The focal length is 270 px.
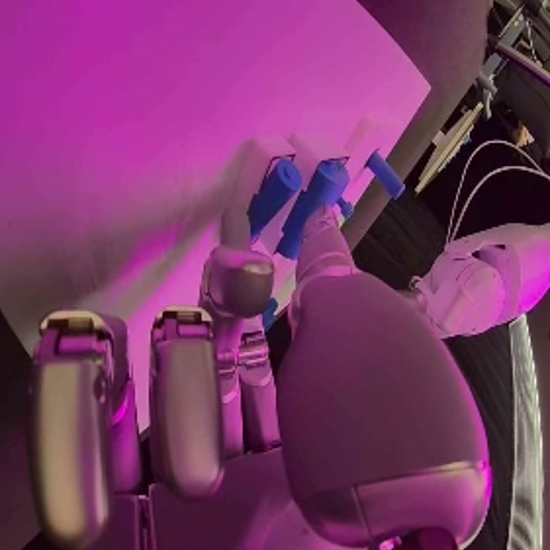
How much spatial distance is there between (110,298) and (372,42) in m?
0.181

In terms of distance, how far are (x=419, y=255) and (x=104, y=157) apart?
2129 mm

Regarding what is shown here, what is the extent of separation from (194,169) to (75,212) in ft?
0.161

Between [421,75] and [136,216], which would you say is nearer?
[136,216]

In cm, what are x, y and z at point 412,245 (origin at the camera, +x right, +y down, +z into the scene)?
(104.1, -19.1, 184.6)

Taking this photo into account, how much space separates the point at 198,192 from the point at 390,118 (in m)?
0.211

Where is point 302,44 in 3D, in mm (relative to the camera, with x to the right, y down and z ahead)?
(11, -81, 99)

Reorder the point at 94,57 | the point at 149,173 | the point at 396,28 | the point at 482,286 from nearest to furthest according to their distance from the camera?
the point at 94,57 → the point at 149,173 → the point at 396,28 → the point at 482,286

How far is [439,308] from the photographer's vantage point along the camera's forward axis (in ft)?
1.059

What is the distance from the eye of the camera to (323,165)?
14.5 cm

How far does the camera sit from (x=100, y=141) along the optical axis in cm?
6.5

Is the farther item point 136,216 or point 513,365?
point 513,365

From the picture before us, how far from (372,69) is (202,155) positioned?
0.128m

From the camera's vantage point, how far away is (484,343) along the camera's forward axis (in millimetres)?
1640

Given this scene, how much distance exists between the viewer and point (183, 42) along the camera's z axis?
0.065 metres

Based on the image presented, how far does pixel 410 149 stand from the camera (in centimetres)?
42.7

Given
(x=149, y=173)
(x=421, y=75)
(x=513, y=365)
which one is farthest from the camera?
(x=513, y=365)

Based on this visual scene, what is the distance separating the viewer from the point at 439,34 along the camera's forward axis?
0.183 m

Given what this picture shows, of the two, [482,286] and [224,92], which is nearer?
[224,92]

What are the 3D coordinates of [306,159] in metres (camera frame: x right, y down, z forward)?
(0.017, -0.050, 0.137)

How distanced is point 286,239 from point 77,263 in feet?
0.407

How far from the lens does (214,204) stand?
13.0 cm

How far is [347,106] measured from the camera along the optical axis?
0.160 meters
